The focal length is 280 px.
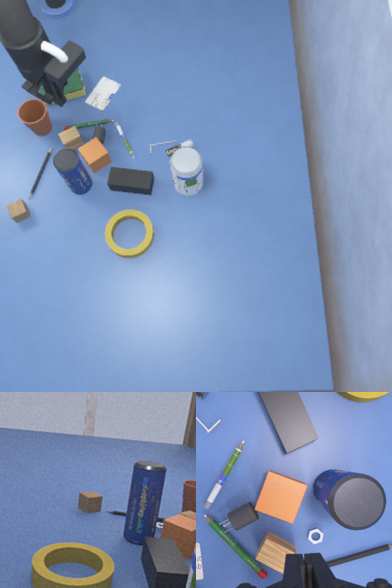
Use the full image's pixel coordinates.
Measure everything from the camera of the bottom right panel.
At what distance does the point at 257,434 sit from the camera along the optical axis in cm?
37.8

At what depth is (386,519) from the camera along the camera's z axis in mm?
398

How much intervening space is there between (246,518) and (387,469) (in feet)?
0.666

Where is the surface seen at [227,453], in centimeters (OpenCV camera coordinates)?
(-9.1, -5.0, 37.8)

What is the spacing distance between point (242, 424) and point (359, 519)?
209 millimetres

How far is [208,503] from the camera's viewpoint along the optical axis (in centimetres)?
37.6

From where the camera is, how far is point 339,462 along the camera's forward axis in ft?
1.269

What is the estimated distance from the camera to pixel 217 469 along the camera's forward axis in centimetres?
38.0

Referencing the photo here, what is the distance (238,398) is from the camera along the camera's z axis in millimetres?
372

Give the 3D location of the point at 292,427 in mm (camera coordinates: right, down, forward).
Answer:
(-1, -76, 341)

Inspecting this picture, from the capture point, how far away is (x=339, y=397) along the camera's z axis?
0.378 m

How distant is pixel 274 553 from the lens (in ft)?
1.170

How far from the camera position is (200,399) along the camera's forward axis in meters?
0.370

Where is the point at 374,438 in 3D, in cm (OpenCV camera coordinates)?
(10.8, -7.1, 38.5)

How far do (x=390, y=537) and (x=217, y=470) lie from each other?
0.259 metres
